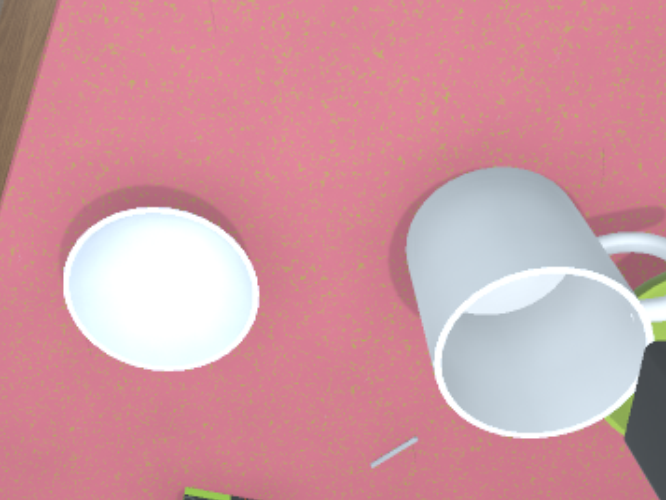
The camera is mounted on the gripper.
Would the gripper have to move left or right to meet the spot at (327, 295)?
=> right
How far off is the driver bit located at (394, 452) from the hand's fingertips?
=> 40.3 cm
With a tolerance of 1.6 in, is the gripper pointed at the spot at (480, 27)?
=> no
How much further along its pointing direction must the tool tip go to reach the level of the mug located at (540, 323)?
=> 25.7 cm
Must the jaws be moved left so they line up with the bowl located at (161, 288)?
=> yes
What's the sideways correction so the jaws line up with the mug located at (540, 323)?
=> right by 14.4 cm
